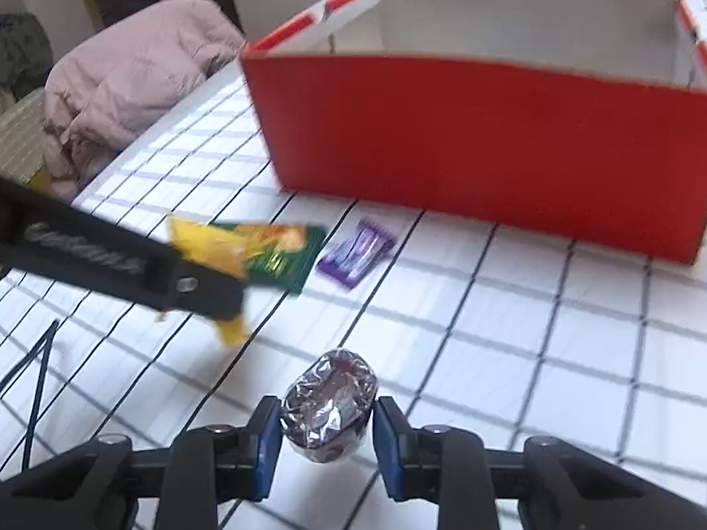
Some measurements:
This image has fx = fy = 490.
1. which one's actually smaller, the red box near column 568, row 108 or the dark foil sweet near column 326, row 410?
dark foil sweet
2. To reach the dark foil sweet, does the red box near column 568, row 108 need to go left or right, judging by the image?
left
3. To bring the red box near column 568, row 108 over to the dark foil sweet, does the robot need to move it down or up in the image?
down
4. camera-relative depth of the dark foil sweet versus the red box near column 568, row 108: farther or closer?
closer
